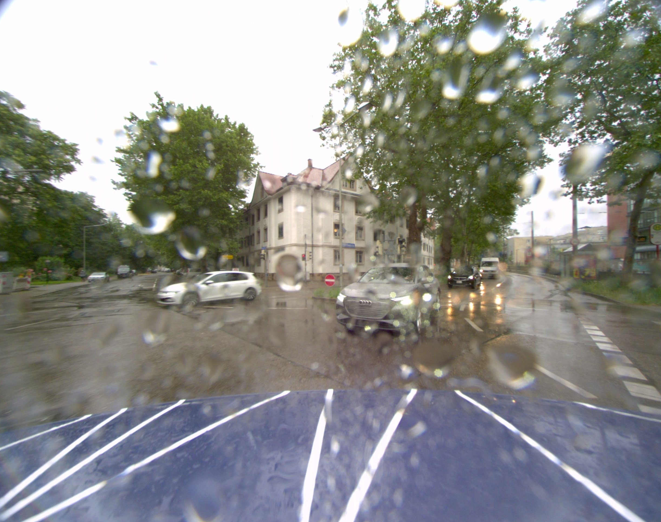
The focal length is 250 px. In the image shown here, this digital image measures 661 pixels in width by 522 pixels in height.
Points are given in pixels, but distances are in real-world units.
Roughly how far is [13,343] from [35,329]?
1967mm

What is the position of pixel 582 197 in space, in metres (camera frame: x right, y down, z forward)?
(15.53, -3.86, 15.25)

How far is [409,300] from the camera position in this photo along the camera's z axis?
5.18 metres

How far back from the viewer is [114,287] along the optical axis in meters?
23.5

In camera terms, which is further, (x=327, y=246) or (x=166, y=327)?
(x=327, y=246)

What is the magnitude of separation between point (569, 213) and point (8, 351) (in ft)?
103

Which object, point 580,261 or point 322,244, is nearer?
point 580,261

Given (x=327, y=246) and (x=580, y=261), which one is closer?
(x=580, y=261)

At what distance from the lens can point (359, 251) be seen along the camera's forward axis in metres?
29.9

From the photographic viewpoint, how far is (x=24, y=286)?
1958 centimetres

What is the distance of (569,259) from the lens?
2044 centimetres

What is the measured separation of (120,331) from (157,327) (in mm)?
846

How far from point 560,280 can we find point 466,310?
22089 millimetres

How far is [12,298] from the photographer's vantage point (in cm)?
1606

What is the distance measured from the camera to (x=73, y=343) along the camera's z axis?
19.0ft

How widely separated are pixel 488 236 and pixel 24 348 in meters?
41.4

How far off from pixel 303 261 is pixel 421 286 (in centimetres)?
1594

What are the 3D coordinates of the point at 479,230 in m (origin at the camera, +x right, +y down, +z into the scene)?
(22.77, -4.56, 37.66)

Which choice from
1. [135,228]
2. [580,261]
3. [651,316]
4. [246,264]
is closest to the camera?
[651,316]

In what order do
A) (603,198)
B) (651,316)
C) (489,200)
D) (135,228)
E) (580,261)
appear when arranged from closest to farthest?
1. (651,316)
2. (603,198)
3. (580,261)
4. (489,200)
5. (135,228)

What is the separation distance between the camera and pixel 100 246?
170 feet

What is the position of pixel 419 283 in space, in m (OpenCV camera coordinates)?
(2.25, 0.55, 6.20)

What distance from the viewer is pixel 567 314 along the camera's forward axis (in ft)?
68.0
